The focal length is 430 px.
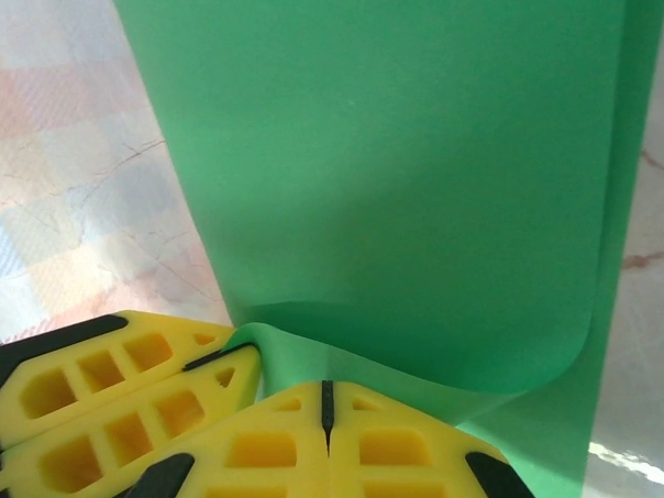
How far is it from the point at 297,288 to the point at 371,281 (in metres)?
0.023

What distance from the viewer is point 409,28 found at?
0.063 metres

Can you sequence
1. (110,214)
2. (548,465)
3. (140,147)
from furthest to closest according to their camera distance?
(110,214), (140,147), (548,465)

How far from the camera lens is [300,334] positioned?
11.4cm

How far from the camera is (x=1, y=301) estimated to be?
41.7 cm

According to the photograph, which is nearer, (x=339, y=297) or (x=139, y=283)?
(x=339, y=297)

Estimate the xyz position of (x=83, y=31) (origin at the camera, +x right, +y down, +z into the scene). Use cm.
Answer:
(-7.1, -6.2, 12.0)

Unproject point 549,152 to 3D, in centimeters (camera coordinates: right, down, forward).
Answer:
(3.0, -1.3, 6.0)

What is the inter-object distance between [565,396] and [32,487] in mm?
101

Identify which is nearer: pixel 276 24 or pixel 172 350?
pixel 276 24

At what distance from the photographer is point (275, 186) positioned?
0.096 metres

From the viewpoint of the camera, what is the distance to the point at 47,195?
0.648ft

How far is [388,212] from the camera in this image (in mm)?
81

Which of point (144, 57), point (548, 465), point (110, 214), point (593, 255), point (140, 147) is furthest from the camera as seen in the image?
point (110, 214)

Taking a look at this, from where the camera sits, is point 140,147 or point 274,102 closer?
point 274,102

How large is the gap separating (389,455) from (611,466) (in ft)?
0.125

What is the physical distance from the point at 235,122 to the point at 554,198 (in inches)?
2.62

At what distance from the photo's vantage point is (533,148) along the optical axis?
6.1 cm

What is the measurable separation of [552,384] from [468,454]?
23 mm

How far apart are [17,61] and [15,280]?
0.766 ft

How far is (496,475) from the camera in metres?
0.058

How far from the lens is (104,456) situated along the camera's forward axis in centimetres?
9.1

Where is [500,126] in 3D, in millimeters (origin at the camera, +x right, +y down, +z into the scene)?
(24, -18, 62)
